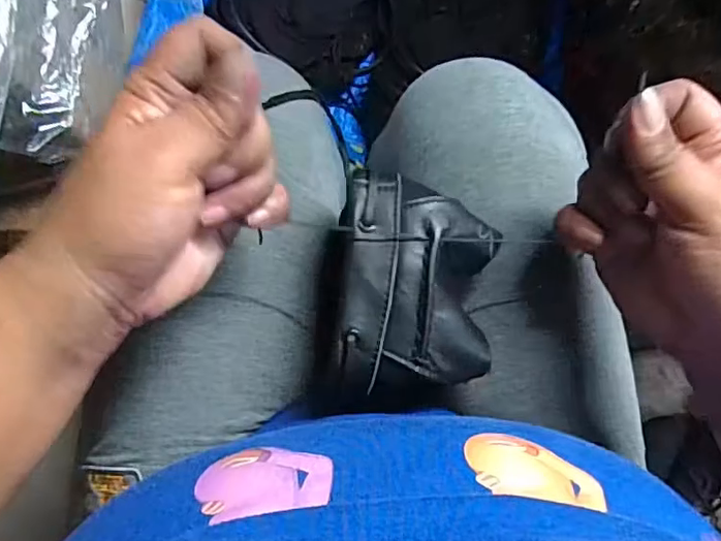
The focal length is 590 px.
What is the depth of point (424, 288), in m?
0.279
